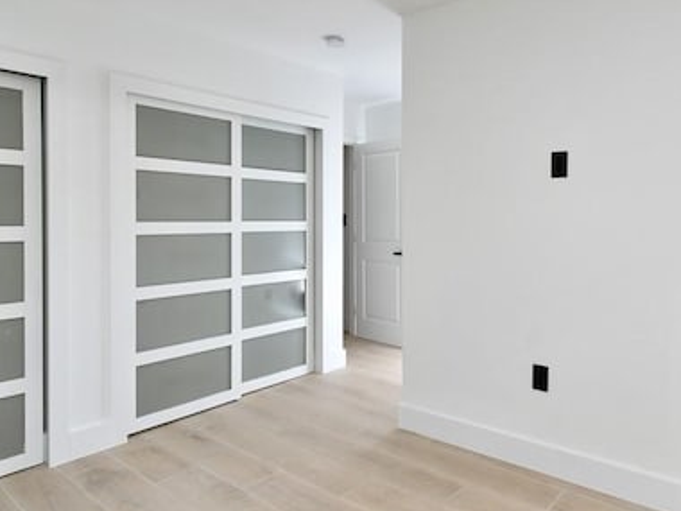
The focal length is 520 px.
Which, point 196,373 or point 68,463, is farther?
point 196,373

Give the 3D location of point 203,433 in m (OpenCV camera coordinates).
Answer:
(-0.79, 1.04, 3.25)

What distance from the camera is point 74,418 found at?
2989 mm

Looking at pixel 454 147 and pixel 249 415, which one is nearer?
pixel 454 147

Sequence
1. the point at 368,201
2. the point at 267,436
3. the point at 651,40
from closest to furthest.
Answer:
1. the point at 651,40
2. the point at 267,436
3. the point at 368,201

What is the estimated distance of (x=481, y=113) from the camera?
8.81 feet

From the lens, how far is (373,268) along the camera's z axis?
17.7 ft

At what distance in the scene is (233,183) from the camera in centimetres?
371

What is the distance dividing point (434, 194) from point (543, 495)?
63.4 inches

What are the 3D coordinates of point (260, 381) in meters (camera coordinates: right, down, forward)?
(-0.56, 0.91, 3.98)

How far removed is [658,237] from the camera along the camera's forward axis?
211 centimetres

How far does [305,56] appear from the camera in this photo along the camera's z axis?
3789 millimetres

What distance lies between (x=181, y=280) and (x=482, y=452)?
2111mm

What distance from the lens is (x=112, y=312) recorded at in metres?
3.09

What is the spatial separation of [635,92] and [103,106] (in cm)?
275

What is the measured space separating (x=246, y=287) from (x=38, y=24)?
198 cm

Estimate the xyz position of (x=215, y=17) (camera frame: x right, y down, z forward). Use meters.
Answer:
(-0.74, -1.45, 3.16)

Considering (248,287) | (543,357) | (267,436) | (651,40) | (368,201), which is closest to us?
(651,40)

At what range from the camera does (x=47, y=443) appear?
2.94m

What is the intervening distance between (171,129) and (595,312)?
2700 millimetres

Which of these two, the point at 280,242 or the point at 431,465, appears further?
the point at 280,242

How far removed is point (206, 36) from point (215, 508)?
2724 mm

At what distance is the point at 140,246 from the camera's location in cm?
327
